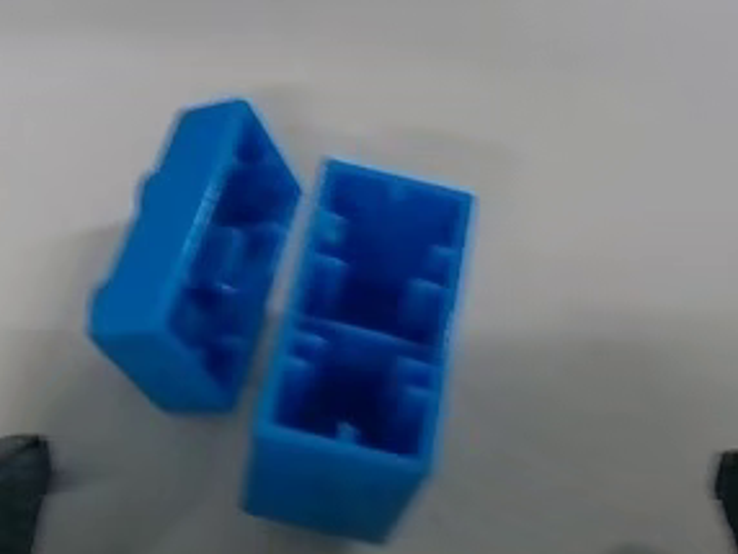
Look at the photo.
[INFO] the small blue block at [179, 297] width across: 1.7 centimeters
